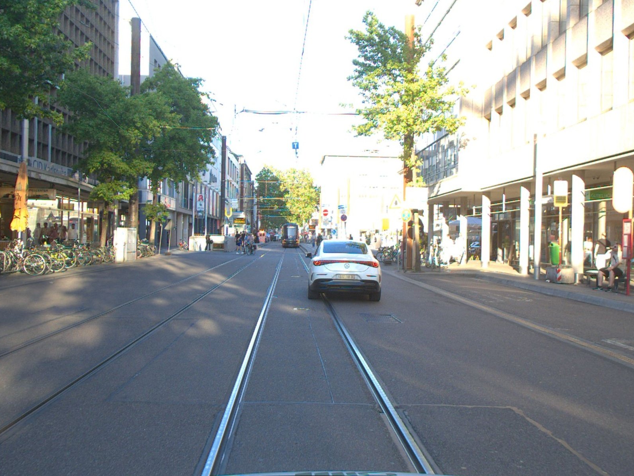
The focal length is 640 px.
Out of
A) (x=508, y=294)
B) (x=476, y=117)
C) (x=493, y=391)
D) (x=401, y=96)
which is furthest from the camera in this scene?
(x=476, y=117)

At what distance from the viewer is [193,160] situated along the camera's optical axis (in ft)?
132

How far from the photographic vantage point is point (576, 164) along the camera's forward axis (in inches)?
879

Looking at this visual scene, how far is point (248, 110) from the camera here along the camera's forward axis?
113ft

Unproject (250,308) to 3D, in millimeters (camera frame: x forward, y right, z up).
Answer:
(13561, -1411, -1425)

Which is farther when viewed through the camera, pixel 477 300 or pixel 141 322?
pixel 477 300

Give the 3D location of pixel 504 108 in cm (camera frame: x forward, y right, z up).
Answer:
(2966, 868, 570)

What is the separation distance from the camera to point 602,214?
92.0ft

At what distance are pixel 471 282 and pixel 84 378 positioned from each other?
18.4m

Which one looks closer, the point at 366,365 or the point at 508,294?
the point at 366,365

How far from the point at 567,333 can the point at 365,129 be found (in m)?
19.5

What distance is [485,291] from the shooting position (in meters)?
19.7

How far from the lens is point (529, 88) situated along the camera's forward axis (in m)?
26.9

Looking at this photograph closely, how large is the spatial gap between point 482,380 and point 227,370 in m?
2.88

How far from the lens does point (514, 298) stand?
58.1ft

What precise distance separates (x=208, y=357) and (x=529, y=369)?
4042mm

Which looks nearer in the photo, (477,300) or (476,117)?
(477,300)

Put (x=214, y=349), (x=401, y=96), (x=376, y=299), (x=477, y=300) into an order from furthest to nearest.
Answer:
(x=401, y=96) → (x=477, y=300) → (x=376, y=299) → (x=214, y=349)

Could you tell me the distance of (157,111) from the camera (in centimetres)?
3026

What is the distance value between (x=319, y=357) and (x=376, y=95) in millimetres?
25456

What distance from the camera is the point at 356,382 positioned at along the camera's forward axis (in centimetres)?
685

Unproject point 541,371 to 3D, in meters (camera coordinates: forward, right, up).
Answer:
(7.81, 2.73, -1.55)

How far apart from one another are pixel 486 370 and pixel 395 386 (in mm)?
1602
